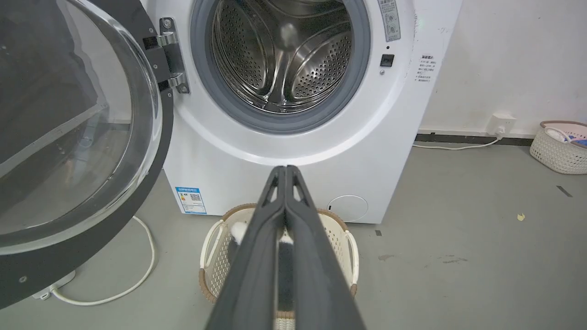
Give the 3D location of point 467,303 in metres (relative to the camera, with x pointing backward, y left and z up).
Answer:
(-0.509, -0.421, -0.341)

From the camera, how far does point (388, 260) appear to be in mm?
601

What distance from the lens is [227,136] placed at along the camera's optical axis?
53.1cm

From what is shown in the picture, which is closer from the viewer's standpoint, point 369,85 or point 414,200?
point 369,85

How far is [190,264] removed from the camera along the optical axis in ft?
1.92

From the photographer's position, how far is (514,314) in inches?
19.01

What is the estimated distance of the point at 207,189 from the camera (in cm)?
61.3

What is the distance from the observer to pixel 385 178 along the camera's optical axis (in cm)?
55.5

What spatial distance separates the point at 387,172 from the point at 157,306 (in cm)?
62.5

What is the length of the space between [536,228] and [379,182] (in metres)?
0.60

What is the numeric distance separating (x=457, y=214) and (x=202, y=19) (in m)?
0.90

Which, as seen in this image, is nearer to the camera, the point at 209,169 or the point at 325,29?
the point at 209,169

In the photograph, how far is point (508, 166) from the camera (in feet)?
3.05

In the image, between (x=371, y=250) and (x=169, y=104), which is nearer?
(x=169, y=104)

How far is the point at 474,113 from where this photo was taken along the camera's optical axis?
0.99 m

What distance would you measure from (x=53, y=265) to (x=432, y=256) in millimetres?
797

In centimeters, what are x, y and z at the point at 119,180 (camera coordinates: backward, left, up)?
(-30.7, 24.0, -2.8)
